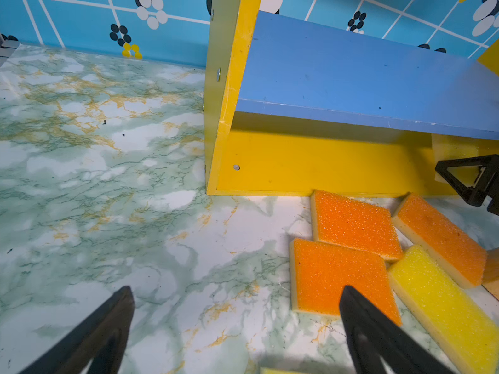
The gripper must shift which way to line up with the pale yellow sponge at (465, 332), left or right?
Right
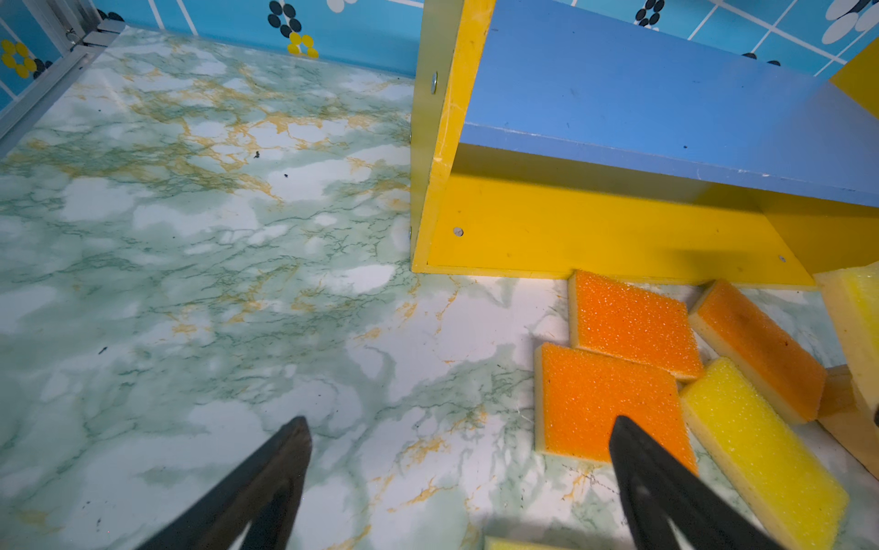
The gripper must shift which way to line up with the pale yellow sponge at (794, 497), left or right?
Right
